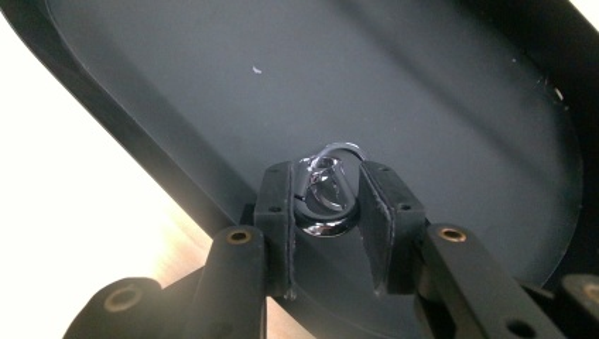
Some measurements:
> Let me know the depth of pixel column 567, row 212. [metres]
0.142m.
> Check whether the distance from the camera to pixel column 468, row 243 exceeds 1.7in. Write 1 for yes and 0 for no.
1
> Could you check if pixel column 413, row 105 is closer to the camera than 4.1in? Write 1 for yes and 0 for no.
0
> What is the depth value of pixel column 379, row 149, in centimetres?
14.1cm.
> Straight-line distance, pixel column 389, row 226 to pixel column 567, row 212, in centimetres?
12.1cm.
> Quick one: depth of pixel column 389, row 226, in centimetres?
7.7cm.
